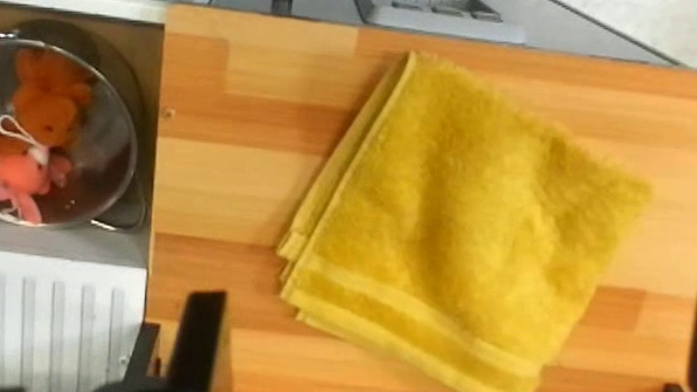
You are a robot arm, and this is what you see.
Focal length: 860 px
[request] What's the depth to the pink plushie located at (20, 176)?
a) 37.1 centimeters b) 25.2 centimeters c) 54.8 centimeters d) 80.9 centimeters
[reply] c) 54.8 centimeters
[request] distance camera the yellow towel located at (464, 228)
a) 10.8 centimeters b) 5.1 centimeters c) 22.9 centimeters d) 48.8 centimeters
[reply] d) 48.8 centimeters
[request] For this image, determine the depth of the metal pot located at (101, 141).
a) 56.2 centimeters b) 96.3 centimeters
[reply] a) 56.2 centimeters
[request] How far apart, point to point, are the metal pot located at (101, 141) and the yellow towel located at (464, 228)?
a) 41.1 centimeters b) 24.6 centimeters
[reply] b) 24.6 centimeters
